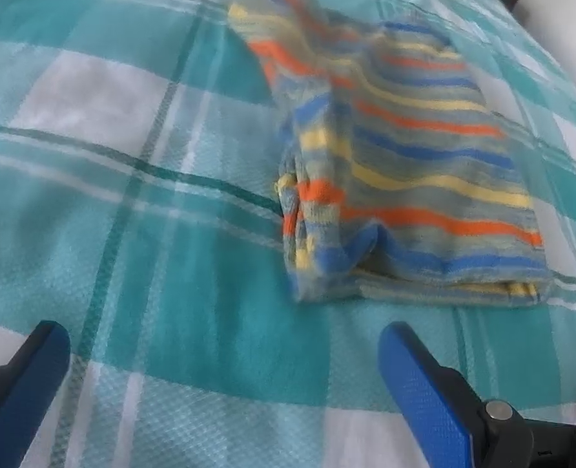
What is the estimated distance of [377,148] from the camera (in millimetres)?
206

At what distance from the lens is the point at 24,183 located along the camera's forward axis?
0.148 metres

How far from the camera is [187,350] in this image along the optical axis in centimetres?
14.3

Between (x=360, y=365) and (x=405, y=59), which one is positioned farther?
(x=405, y=59)

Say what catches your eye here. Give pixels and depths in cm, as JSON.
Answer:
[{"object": "bed", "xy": [33, 174], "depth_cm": 15.2}, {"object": "striped garment", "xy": [395, 168], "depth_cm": 20.8}]

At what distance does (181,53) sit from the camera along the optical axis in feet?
0.754

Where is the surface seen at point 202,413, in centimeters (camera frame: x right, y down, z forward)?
(-2.9, 6.6, 13.3)

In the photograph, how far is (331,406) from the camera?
0.151 metres

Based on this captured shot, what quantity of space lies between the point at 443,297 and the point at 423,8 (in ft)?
1.303

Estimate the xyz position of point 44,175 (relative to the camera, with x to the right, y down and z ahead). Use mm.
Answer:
(-109, -26, 154)

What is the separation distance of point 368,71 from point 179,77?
4.81 inches

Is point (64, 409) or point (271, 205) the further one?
point (271, 205)

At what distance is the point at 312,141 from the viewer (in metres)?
0.172

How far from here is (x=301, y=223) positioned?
17.7 centimetres

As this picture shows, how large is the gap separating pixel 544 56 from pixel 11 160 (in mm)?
832

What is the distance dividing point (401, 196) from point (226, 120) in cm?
10.3

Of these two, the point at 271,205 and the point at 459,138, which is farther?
the point at 459,138

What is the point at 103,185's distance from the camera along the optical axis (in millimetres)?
164
